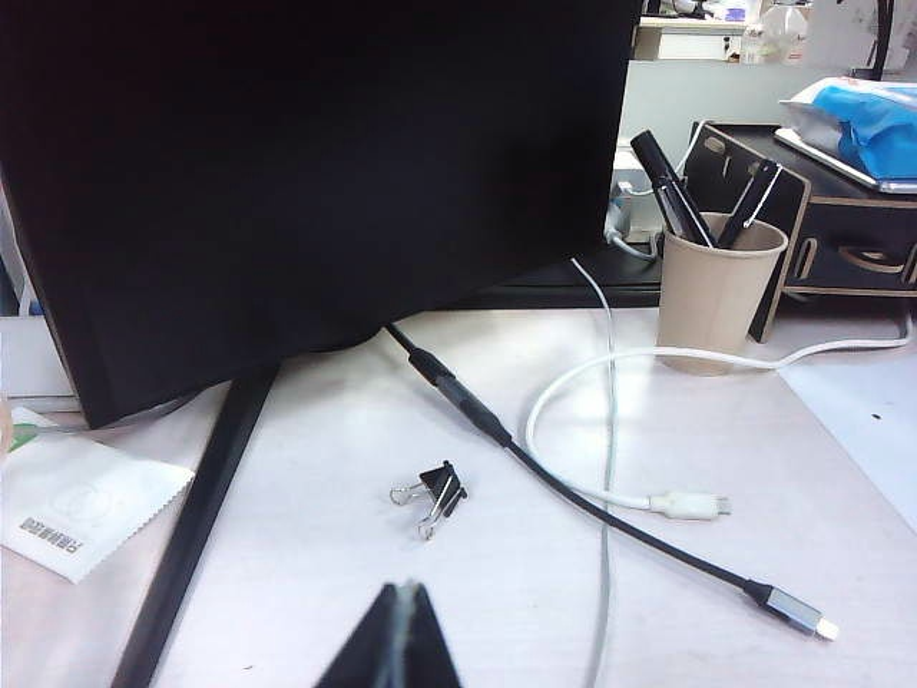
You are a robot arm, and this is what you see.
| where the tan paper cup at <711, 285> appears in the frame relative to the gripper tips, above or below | above |
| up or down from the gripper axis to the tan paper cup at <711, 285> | down |
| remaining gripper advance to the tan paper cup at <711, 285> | 31 cm |
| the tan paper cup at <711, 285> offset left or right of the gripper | 16 cm right |
